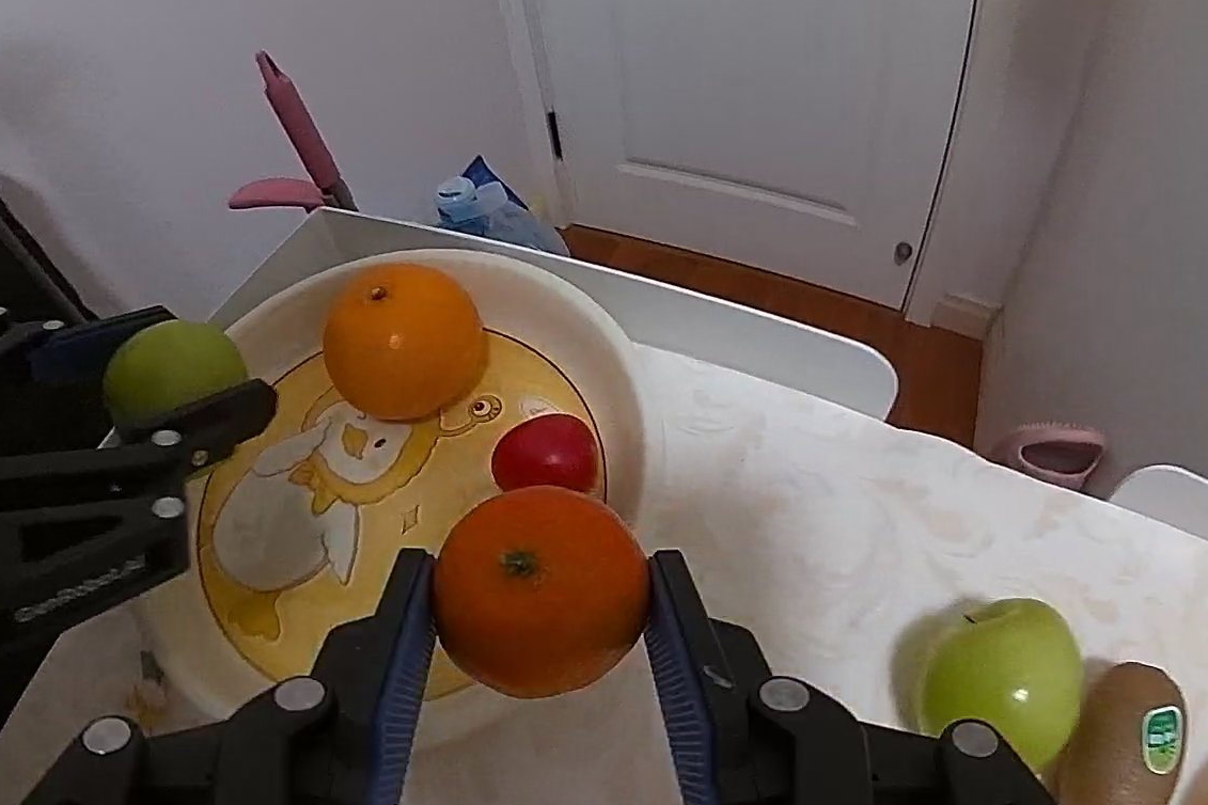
Operator: Which way, right or left, is the wrong direction to pan the camera to centre the green apple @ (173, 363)?
Robot: right
Operator: For the green apple to be kept by the crop, which half of the frame should be trimmed off, left or right?
Robot: right
Operator: If this photo were rotated a quarter turn clockwise, which part would the small orange @ (405, 338) end up in, bottom or top?
Robot: top
Operator: If the camera pans steadily, which direction, left or right, keeps the small orange @ (405, 338) in view the longest?
Robot: left
